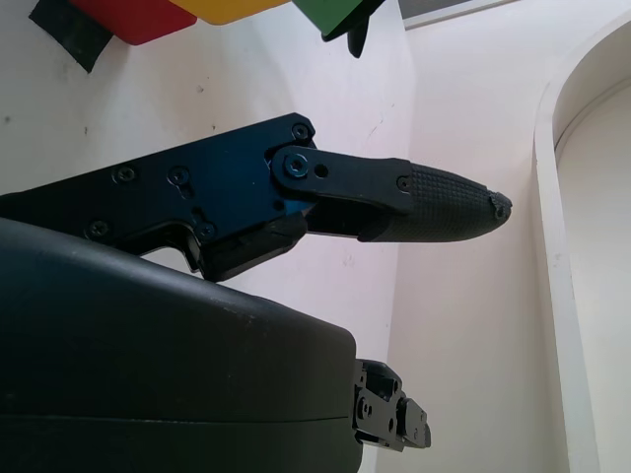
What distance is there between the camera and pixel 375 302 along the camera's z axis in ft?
1.510

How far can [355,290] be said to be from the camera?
418mm

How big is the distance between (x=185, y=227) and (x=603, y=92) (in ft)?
3.035

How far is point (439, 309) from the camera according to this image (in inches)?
25.77

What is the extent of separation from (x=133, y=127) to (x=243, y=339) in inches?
6.50

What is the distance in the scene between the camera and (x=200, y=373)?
0.064m

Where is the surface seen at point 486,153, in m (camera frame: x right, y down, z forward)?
(0.332, -0.172, 0.786)

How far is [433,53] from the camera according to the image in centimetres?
101.4

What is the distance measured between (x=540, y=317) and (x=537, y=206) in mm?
172

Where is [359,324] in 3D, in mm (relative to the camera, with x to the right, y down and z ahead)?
(38, 94, 418)

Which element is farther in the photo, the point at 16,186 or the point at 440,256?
the point at 440,256

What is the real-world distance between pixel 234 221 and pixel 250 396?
3.6 cm

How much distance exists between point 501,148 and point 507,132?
0.139 ft

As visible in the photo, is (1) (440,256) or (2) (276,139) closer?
(2) (276,139)

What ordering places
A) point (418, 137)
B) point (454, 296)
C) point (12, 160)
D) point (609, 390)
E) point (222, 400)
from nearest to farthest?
point (222, 400) → point (12, 160) → point (609, 390) → point (454, 296) → point (418, 137)

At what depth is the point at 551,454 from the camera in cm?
49.8

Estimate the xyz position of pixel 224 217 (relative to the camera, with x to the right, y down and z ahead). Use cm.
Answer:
(-2.2, -0.4, 8.5)

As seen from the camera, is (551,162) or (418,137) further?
(418,137)

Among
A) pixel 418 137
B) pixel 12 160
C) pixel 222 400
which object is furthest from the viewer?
pixel 418 137

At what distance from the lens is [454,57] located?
0.973 metres

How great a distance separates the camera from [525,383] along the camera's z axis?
0.550m

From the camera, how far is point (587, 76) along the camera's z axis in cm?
71.8

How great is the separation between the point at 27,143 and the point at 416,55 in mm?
1065
